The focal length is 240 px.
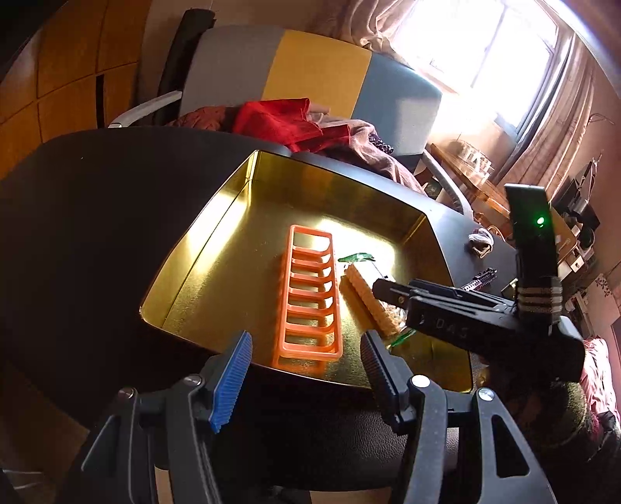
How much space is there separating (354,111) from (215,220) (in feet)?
2.883

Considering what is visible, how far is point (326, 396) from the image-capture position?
0.597 ft

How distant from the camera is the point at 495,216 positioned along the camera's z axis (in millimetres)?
1126

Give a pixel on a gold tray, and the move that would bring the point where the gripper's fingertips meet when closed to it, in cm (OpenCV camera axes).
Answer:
(201,240), offset (-10.2, -6.5, 8.9)

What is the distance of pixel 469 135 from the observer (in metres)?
1.044

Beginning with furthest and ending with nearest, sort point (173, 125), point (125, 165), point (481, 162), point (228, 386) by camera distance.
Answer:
1. point (481, 162)
2. point (173, 125)
3. point (125, 165)
4. point (228, 386)

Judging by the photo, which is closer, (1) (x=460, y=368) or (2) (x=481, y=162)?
(1) (x=460, y=368)

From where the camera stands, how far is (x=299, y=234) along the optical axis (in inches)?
10.83

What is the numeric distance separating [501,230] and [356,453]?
1.415m

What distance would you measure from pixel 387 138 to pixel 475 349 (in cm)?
102.5

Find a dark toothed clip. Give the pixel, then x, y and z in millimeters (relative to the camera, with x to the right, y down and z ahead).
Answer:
[479,277], at (311, 12, 342)

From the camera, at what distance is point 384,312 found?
21.8 cm

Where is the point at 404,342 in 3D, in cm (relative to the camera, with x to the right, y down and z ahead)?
(10.6, 7.7, 23.0)

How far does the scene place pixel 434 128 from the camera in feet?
3.510

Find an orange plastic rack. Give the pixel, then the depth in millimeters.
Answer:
[308,294], 211 millimeters

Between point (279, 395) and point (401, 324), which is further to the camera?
point (401, 324)

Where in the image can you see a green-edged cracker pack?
(368, 302)

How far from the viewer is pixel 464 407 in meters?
0.061

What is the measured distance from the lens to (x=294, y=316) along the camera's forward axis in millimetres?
204

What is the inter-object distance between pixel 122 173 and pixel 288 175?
28.8cm

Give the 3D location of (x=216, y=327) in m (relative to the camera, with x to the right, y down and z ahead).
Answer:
(-0.075, 0.049, 0.189)
